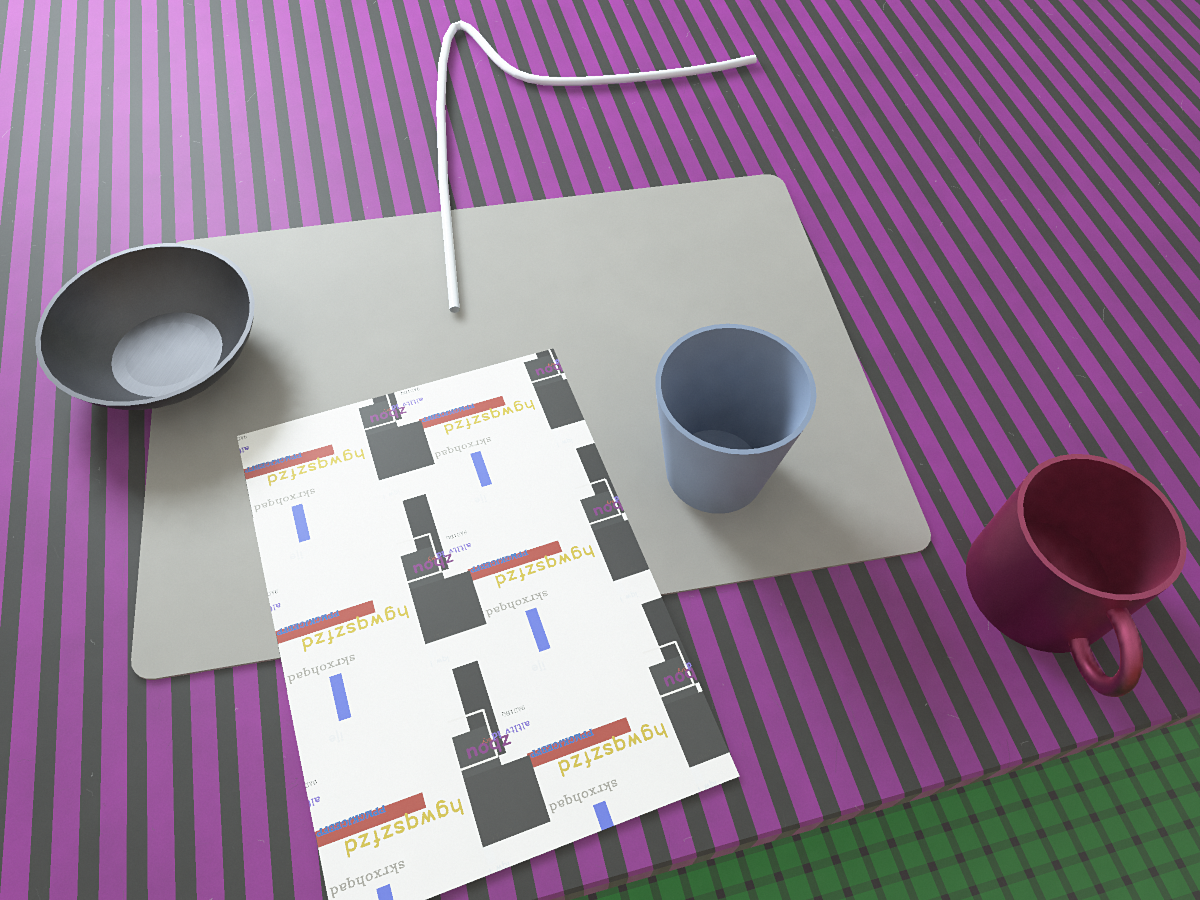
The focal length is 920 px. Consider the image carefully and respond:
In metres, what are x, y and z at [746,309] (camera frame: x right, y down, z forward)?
(0.102, -0.098, 0.645)

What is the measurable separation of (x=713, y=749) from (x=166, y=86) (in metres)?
0.679

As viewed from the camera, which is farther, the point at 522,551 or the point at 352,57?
the point at 352,57

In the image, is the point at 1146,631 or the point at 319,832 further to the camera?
the point at 1146,631

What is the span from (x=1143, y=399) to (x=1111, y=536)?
0.137 metres

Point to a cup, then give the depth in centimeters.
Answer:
(730, 410), 57.1 centimeters

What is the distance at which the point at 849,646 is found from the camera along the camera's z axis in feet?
1.700

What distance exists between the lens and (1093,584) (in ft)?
1.762

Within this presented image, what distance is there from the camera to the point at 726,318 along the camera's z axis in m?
0.641

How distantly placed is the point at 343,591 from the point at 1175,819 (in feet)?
4.382

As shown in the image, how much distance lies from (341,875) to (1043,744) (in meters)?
0.367

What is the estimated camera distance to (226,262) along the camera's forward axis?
60.7cm

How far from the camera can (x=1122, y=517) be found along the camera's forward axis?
516mm

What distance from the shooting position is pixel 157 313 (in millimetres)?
626

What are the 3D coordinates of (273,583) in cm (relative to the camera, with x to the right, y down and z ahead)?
(-18.7, 7.6, 52.8)

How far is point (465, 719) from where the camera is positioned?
490mm

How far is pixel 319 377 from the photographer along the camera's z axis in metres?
0.606

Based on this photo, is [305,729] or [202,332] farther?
[202,332]
